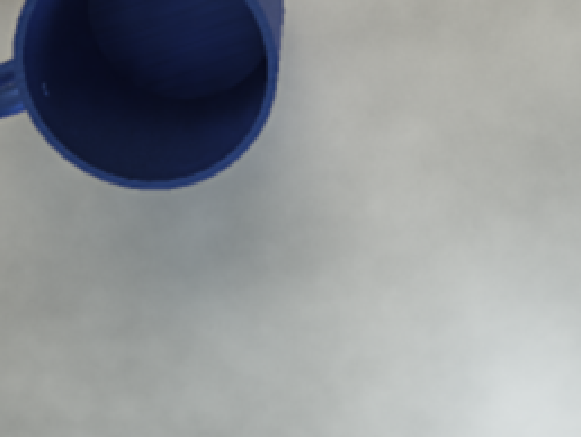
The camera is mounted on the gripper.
The mug at column 145, row 50 appears at a camera distance of 13.9 in.
A string stretched from the spot at column 442, row 25 to the mug at column 145, row 50 would measure 4.6 in.
Of the spot at column 422, row 91 and the spot at column 217, row 138, nearest the camera position is the spot at column 217, row 138.
Measured from the camera, the spot at column 262, row 248 is 15.5 in away.
